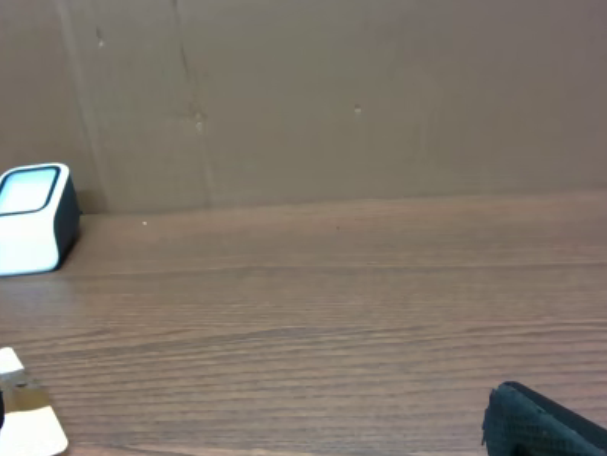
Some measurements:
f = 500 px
the point at (283, 285) z-depth - 0.467 m
estimated depth of the point at (42, 185) - 0.542 m
the point at (320, 413) camera range - 0.328 m
